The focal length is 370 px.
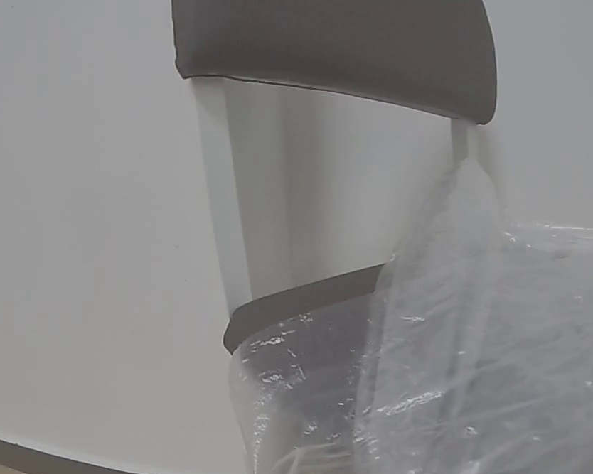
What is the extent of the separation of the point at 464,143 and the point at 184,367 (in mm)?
453

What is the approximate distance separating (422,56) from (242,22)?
7.44 inches

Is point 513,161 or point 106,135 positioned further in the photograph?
point 513,161

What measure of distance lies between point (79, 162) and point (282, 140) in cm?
31.8

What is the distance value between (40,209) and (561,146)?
2.532 feet

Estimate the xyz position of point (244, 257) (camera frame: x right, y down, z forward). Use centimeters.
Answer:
(-4.1, 1.5, 29.2)

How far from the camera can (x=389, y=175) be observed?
60.3 centimetres

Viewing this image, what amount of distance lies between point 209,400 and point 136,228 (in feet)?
0.753

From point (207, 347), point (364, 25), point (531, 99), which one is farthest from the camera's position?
point (531, 99)

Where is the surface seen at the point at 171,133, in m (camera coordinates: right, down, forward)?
(-0.125, -0.108, 0.374)

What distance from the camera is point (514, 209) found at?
0.576m

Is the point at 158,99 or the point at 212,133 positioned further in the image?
the point at 158,99

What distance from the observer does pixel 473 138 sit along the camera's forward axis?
0.454 meters

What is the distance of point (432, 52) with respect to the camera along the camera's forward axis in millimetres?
360

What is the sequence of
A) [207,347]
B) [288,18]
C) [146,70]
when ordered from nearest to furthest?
[288,18], [146,70], [207,347]

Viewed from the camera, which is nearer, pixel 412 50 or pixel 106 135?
pixel 412 50

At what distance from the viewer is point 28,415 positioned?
532mm

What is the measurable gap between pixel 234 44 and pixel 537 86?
20.44 inches

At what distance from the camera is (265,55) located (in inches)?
10.56

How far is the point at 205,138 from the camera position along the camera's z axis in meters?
0.275

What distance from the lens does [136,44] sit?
36.5 centimetres

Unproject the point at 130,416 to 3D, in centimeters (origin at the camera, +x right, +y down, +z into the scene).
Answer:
(-25.1, 24.6, 47.0)

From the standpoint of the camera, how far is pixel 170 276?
407 millimetres
